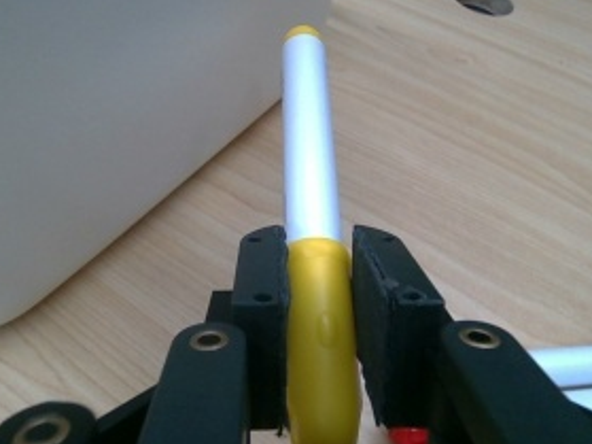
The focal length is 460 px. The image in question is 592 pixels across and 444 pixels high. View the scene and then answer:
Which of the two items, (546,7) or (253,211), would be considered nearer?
(253,211)

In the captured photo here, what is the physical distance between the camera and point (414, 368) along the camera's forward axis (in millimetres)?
75

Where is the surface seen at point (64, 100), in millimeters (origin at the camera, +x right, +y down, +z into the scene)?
(-63, -33, 123)

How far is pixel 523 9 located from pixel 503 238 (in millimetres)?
243

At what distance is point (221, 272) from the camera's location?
0.192m

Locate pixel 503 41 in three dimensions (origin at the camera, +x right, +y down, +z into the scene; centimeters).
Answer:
(15.0, -13.0, 33.9)

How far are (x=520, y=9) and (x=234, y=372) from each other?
40.8cm

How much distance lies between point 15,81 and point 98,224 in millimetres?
69

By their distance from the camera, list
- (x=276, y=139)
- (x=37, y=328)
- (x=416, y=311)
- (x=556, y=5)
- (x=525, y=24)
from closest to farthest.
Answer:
(x=416, y=311) < (x=37, y=328) < (x=276, y=139) < (x=525, y=24) < (x=556, y=5)

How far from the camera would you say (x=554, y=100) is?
302mm

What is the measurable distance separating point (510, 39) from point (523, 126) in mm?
99

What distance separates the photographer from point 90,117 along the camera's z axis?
135 millimetres

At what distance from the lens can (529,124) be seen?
11.13 inches

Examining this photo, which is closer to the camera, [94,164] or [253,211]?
[94,164]

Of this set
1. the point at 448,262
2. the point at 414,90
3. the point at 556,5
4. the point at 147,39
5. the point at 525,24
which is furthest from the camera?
the point at 556,5

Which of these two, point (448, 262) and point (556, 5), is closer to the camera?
point (448, 262)

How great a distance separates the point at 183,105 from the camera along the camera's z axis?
17.2cm

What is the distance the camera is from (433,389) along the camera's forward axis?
73 millimetres

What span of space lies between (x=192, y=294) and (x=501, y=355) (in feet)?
0.459

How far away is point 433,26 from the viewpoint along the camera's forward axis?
33.8 cm

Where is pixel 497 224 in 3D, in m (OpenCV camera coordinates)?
(0.099, 0.001, 0.231)

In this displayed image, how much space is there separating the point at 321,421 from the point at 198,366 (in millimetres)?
31

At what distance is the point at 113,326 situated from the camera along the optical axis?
0.563ft
